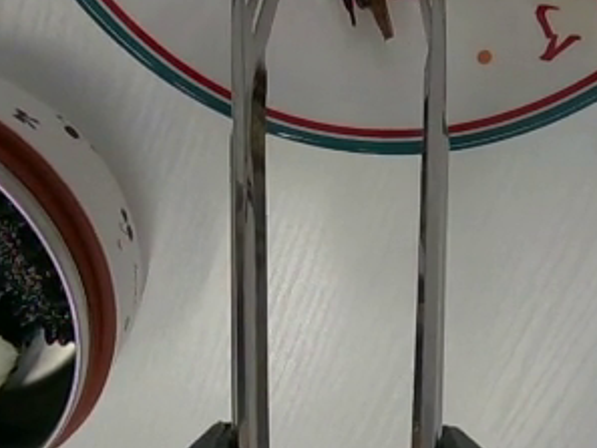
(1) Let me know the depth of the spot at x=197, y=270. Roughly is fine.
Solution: Estimated at 25 cm.
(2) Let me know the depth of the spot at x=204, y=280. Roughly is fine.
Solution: Estimated at 25 cm.
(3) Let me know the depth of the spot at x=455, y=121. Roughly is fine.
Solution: Estimated at 21 cm.
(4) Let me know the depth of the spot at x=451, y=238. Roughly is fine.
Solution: Estimated at 24 cm.
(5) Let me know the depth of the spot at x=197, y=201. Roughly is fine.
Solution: Estimated at 24 cm.
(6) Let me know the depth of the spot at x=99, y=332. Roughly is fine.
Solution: Estimated at 20 cm.
